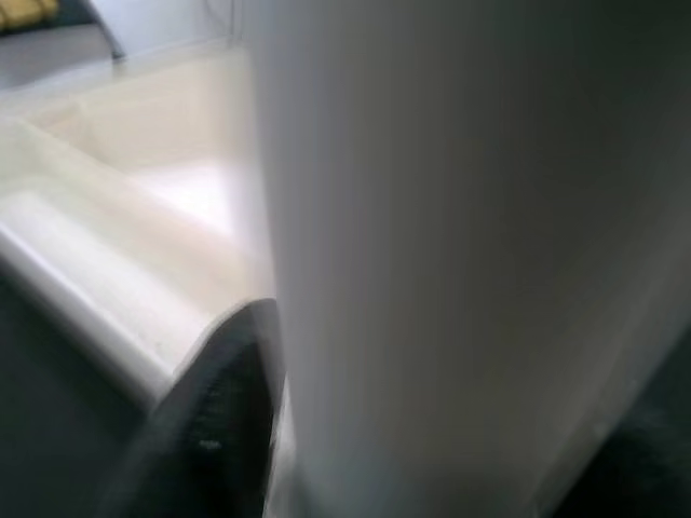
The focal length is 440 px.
Say the depth of the leg seen at (454, 248).
A) 2.5 cm B) 11.6 cm C) 5.3 cm
Answer: C) 5.3 cm
If I'm looking through this camera, how far away is the spot at (506, 54)?
A) 10.9 cm B) 6.9 cm C) 17.4 cm D) 4.3 cm
Answer: D) 4.3 cm
distance from camera to the spot at (595, 99)?
A) 4.4 cm B) 2.7 cm
Answer: A) 4.4 cm
distance from camera to the spot at (503, 111)?
A) 2.7 cm B) 4.6 cm
Answer: B) 4.6 cm
